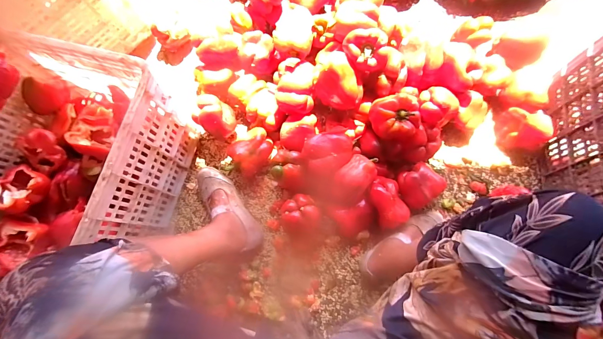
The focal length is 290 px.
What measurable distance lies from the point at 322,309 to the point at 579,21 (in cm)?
114.1

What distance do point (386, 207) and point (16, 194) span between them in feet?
2.607

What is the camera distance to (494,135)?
0.813 m

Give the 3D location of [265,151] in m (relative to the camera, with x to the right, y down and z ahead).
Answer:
(-0.093, -0.047, 0.753)

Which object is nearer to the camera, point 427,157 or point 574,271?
point 574,271

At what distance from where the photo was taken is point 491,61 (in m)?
0.842

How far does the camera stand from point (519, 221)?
1.189 feet

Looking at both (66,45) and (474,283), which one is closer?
(474,283)

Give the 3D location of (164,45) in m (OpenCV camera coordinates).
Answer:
(-0.412, -0.372, 0.875)

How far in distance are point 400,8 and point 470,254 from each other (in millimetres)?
878

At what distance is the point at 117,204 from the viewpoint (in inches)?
21.86

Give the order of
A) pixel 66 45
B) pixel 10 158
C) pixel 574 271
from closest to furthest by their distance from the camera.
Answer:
pixel 574 271 < pixel 66 45 < pixel 10 158

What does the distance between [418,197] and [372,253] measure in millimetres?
173

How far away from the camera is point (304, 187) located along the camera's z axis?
701 millimetres

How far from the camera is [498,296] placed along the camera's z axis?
33.8cm

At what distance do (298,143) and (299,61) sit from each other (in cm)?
24.2

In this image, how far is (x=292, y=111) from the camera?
0.760 meters

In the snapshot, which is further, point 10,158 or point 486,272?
point 10,158

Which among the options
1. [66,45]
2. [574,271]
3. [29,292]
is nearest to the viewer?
[574,271]

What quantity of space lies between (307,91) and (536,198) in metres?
0.505

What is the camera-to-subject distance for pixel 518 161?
30.90 inches

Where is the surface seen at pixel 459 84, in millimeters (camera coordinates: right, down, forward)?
(384, -207, 711)

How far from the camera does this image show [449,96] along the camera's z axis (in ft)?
2.300
